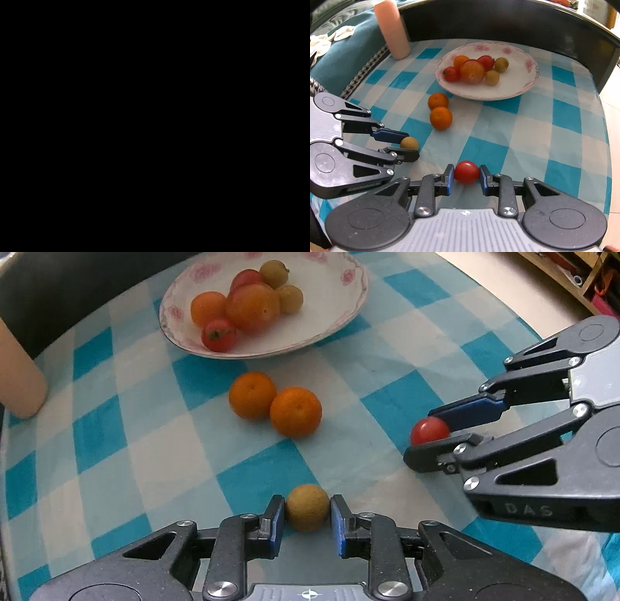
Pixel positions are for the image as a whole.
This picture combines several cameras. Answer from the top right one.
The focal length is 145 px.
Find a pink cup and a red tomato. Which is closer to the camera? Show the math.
Pink cup: at (392, 29), depth ≈ 25.8 cm
Red tomato: at (466, 172), depth ≈ 13.5 cm
Compare the depths: 13.5 < 25.8
Closer to the camera: red tomato
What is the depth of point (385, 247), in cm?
3.3
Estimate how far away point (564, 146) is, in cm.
16.9
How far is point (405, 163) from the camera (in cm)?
19.2
